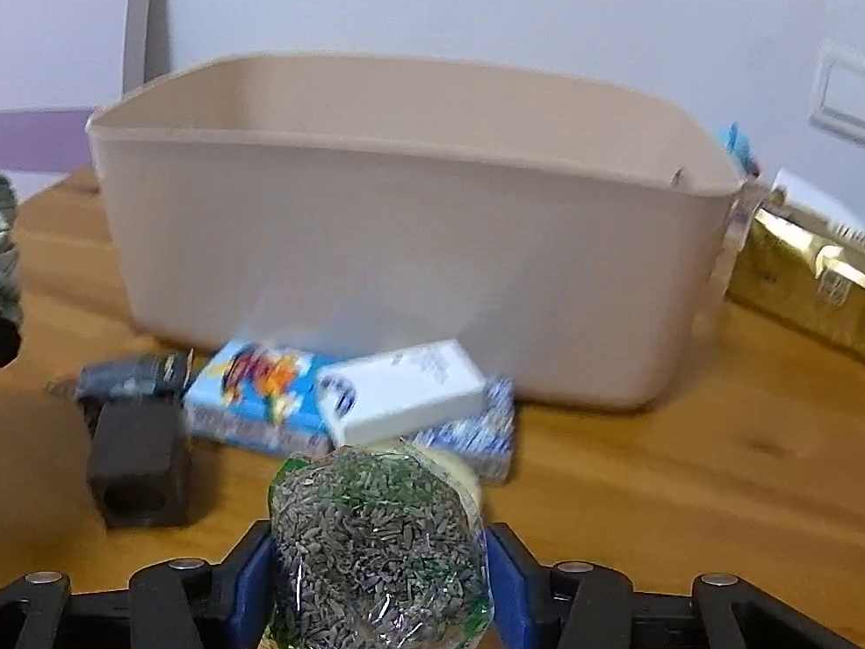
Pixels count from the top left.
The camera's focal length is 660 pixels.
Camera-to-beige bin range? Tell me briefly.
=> The camera is 9 inches from the beige bin.
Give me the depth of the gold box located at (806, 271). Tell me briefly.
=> 14 inches from the camera.
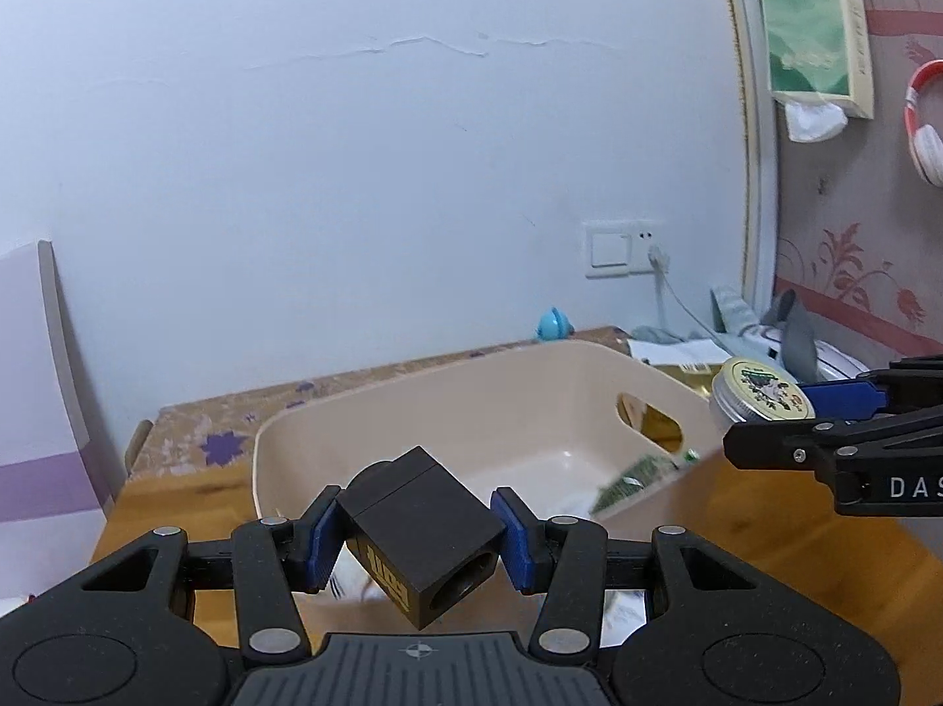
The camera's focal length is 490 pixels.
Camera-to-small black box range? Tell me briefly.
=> The camera is 5 inches from the small black box.
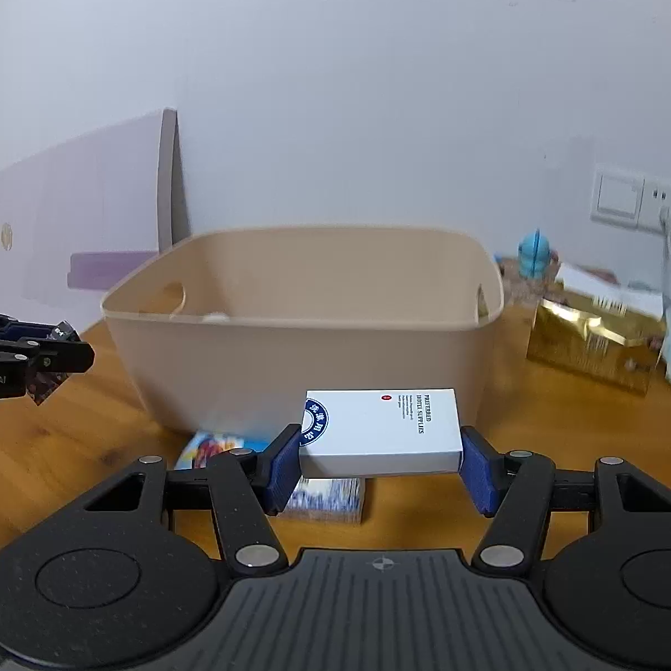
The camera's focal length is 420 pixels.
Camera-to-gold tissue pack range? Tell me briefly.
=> The camera is 14 inches from the gold tissue pack.
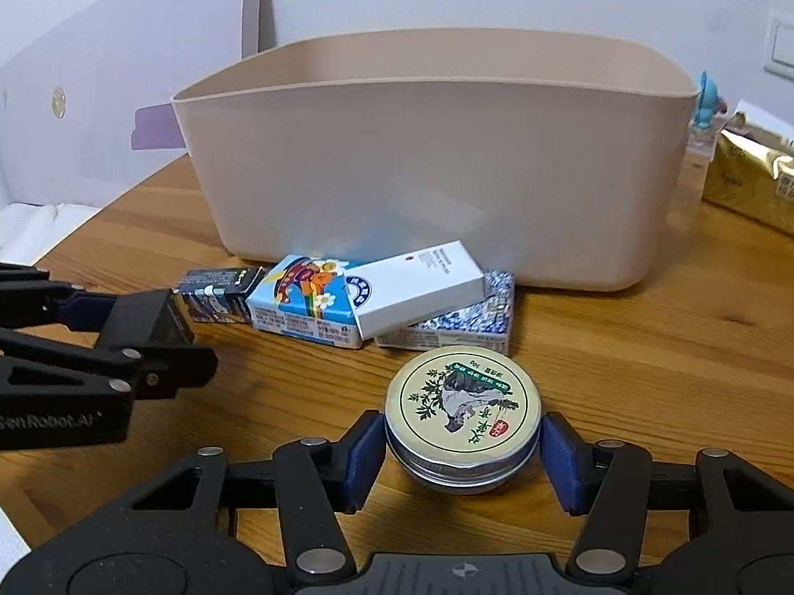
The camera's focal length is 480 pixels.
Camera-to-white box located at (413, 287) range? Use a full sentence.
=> The camera is 8 inches from the white box located at (413, 287).
